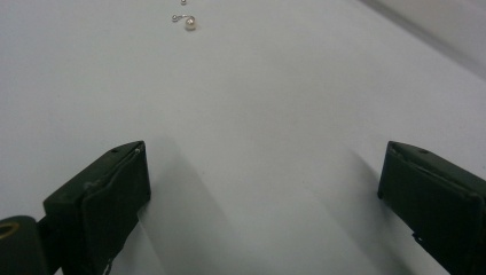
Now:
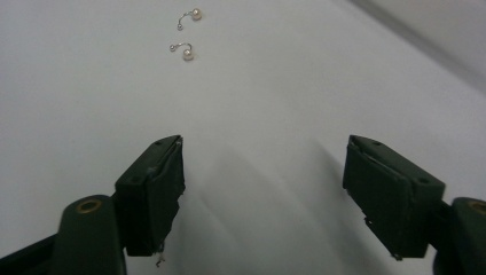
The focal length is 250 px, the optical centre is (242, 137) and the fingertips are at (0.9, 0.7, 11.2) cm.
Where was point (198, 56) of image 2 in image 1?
[201, 28]
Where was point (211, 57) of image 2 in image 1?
[214, 29]
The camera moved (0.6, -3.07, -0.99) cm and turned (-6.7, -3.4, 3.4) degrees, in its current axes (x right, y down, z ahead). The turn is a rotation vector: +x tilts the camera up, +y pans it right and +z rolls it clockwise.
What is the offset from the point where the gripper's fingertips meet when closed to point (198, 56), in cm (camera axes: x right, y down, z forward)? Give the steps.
In image 1: (201, 28)
Lens distortion: small
Without the rotation = (201, 28) rotated by (6.7, 3.4, -3.4) degrees = (207, -5)
Shift in y = -5 − 56 = -61 px
Pixels from centre = -5 − 137 = -142 px
Depth = (focal length × move down − pixels from centre × move ahead) ÷ shift = (250 × (-3.07) − (-142) × (-0.99)) ÷ (-61) = (-767.5 − 140.58) ÷ (-61) = -908.08 ÷ (-61) = 14.9 cm
Right of the camera = (x − centre x) × depth ÷ focal length = (198 − 242) × 14.9 ÷ 250 = -2.6 cm
Down from the camera = (y − centre y) × depth ÷ focal length = (56 − 137) × 14.9 ÷ 250 = -4.8 cm
Offset = (right, down, depth) − fingertips = (-2.6, -4.8, 14.9) − (0.9, 0.7, 11.2) = (-3.5, -5.5, 3.7) cm
If I closed now, would that point be between the fingertips? no
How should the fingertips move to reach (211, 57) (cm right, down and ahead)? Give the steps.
In image 1: (214, 29)
Lens distortion: small
Without the rotation = (214, 29) rotated by (6.7, 3.4, -3.4) degrees = (220, -5)
Shift in y = -5 − 57 = -62 px
Pixels from centre = -5 − 137 = -142 px
Depth = (focal length × move down − pixels from centre × move ahead) ÷ shift = (250 × (-3.07) − (-142) × (-0.99)) ÷ (-62) = (-767.5 − 140.58) ÷ (-62) = -908.08 ÷ (-62) = 14.6 cm
Right of the camera = (x − centre x) × depth ÷ focal length = (211 − 242) × 14.6 ÷ 250 = -1.8 cm
Down from the camera = (y − centre y) × depth ÷ focal length = (57 − 137) × 14.6 ÷ 250 = -4.7 cm
Offset = (right, down, depth) − fingertips = (-1.8, -4.7, 14.6) − (0.9, 0.7, 11.2) = (-2.7, -5.4, 3.4) cm
If I closed now, would that point be between the fingertips? no
